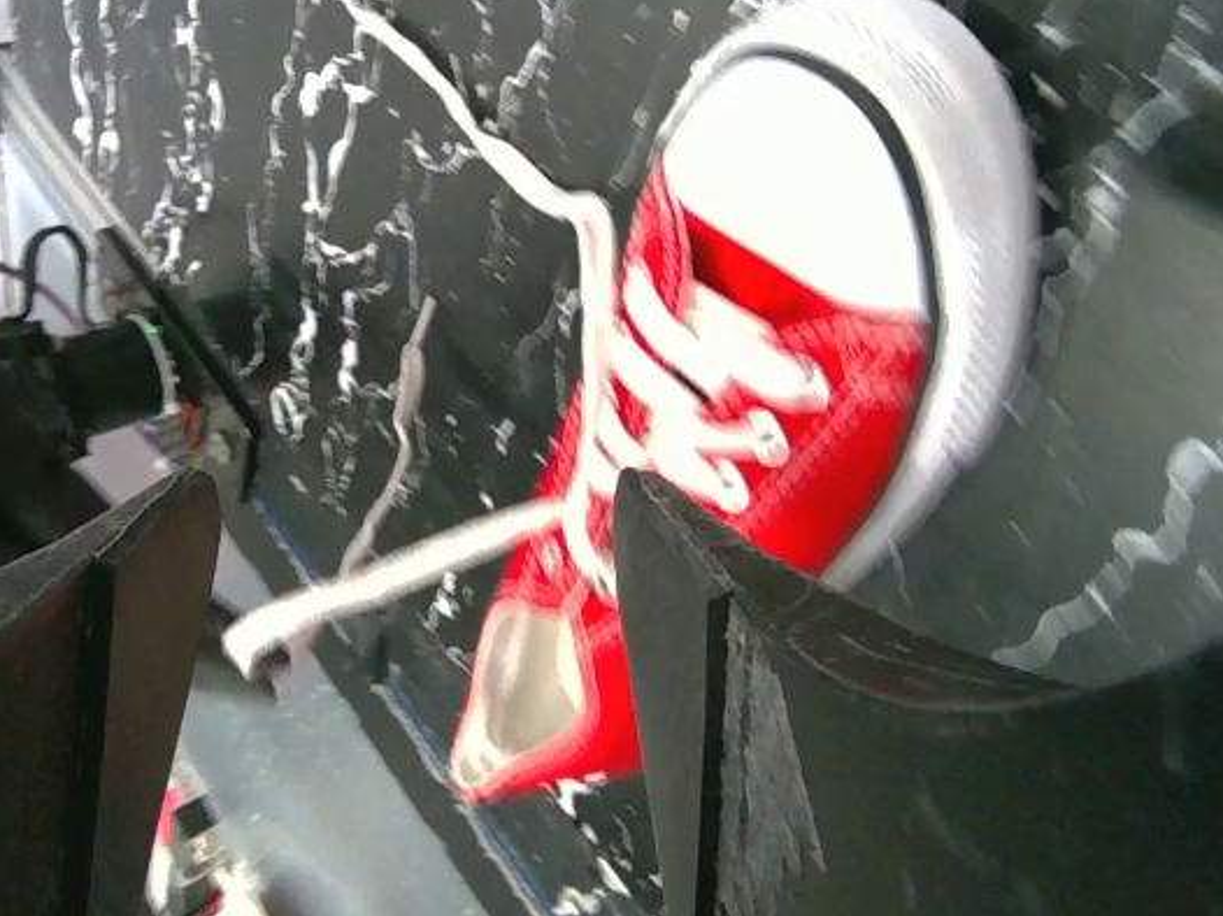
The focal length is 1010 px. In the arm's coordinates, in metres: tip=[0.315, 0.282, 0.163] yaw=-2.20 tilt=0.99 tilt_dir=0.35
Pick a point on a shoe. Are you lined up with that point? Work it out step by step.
Shoe: pixel (819, 284)
Going straight down, the gripper lands at: (807, 338)
Gap right in the picture ~ 0.001 m
Gap up in the picture ~ 0.012 m
Picture right, in the arm's axes = (cos(yaw), sin(yaw)) = (cos(-2.20), sin(-2.20)) = (-0.589, -0.808)
Picture up, in the arm's axes = (-sin(yaw), cos(yaw)) = (0.808, -0.589)
Move = gap right * picture right + gap up * picture up = 0.001 * (-0.589, -0.808) + 0.012 * (0.808, -0.589) = (0.009, -0.008) m
Target = tip + move = (0.315, 0.282) + (0.009, -0.008) = (0.324, 0.274) m
Distance to move = sqrt(0.009**2 + (-0.008)**2) = 0.012 m
Lined up (within 0.02 m)? 0.012 < 0.02, so yes
